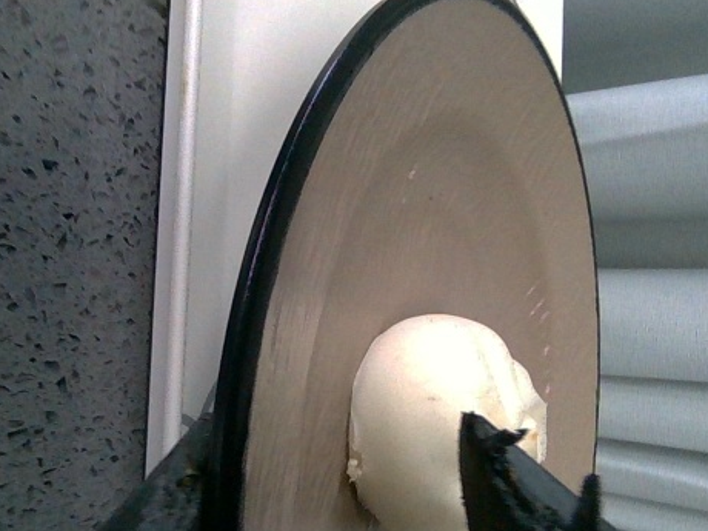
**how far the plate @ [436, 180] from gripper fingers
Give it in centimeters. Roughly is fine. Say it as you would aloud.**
nine centimetres

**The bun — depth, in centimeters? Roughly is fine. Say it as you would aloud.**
thirteen centimetres

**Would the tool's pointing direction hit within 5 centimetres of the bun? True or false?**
true

